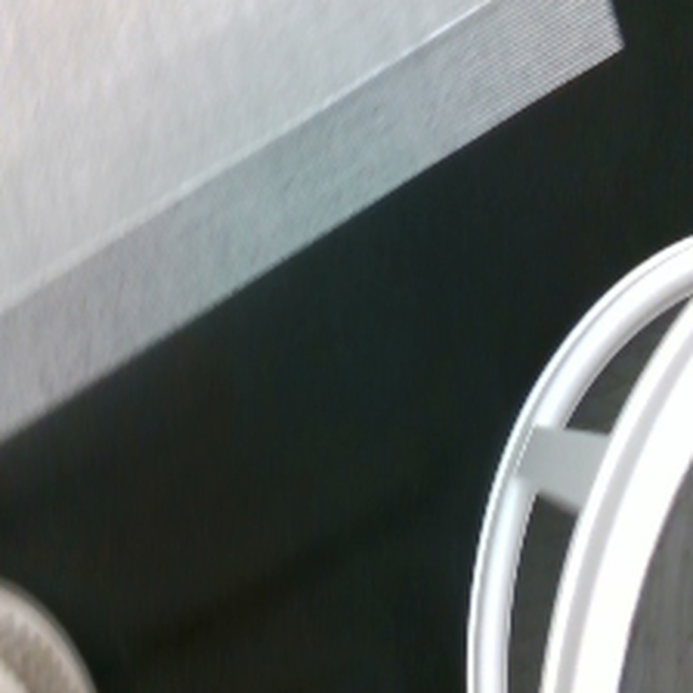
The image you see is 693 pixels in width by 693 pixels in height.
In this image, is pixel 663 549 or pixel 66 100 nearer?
pixel 663 549

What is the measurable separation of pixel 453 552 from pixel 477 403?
2.10 inches

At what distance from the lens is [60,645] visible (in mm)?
371

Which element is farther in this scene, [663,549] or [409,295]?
[409,295]

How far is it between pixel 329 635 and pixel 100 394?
146mm

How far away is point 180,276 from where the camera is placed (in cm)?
40.2

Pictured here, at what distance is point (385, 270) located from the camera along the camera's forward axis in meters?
0.402

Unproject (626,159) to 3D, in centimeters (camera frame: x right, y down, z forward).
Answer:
(14.2, -6.6, 40.6)

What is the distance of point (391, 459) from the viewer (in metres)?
0.398

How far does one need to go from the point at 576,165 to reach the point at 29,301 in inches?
11.50

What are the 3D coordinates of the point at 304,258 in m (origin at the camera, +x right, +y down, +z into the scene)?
(-0.028, -0.031, 0.402)

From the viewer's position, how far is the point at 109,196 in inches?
15.89

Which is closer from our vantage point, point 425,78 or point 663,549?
point 663,549

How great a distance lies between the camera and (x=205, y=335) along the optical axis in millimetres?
400

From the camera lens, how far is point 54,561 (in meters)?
0.394

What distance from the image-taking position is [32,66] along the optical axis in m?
0.406

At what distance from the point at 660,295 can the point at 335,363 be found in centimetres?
16.5

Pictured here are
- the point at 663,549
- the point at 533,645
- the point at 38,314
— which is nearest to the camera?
the point at 663,549

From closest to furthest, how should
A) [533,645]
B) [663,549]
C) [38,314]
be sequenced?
1. [663,549]
2. [533,645]
3. [38,314]

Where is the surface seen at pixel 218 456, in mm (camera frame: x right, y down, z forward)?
(-73, 38, 397)

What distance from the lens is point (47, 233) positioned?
0.403 m

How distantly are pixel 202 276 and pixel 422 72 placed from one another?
0.138 m

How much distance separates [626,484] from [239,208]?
9.35 inches
